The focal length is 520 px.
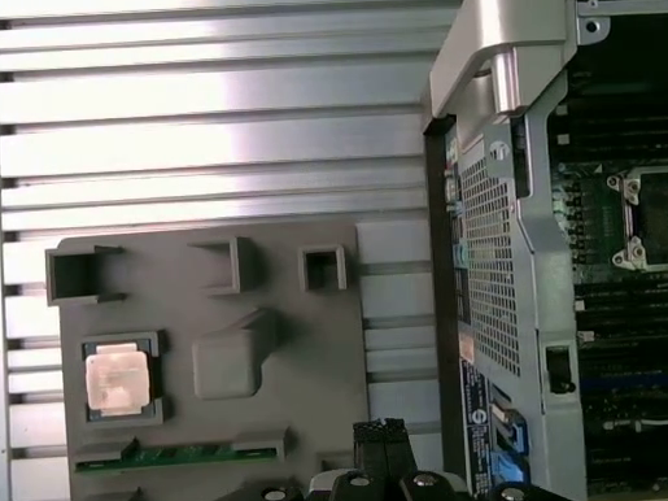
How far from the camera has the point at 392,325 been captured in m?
0.383

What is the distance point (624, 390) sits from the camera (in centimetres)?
33.6

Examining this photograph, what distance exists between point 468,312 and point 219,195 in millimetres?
198

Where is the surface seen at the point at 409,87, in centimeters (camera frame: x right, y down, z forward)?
(5.7, -12.3, 38.4)

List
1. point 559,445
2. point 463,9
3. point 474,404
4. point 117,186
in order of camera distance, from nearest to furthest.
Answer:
point 559,445 → point 463,9 → point 474,404 → point 117,186

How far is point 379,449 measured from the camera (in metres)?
0.139

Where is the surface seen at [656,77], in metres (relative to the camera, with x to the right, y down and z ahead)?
(0.212, -0.114, 0.327)

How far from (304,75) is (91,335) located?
24.6 cm

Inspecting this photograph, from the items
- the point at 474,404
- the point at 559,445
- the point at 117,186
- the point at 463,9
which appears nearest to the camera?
the point at 559,445

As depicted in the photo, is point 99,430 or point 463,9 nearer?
point 463,9

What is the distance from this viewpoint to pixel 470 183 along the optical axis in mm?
305

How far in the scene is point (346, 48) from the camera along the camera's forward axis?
1.264 feet

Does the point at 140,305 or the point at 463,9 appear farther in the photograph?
the point at 140,305

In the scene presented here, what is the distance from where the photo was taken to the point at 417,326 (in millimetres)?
381

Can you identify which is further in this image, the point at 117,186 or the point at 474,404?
the point at 117,186

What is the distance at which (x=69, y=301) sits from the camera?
13.43 inches

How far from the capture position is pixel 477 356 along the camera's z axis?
31.3cm

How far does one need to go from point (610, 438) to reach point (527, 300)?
20.9 centimetres

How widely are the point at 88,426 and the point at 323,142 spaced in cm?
26.2

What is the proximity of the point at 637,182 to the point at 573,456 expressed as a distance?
0.231 m

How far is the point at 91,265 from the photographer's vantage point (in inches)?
14.92

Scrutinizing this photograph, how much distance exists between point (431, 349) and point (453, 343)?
24 millimetres

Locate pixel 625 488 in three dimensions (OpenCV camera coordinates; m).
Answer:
(0.206, 0.168, 0.355)
